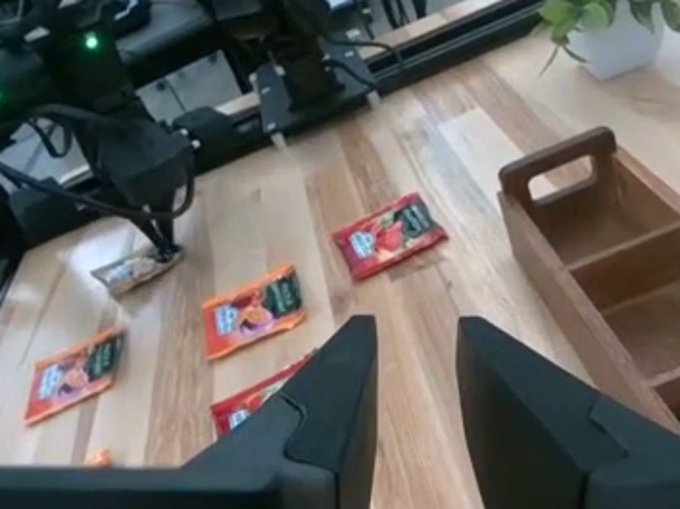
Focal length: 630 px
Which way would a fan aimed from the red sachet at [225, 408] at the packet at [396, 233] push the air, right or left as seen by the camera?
right
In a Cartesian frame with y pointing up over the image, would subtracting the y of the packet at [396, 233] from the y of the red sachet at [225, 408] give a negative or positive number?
negative
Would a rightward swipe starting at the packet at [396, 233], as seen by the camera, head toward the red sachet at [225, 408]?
no
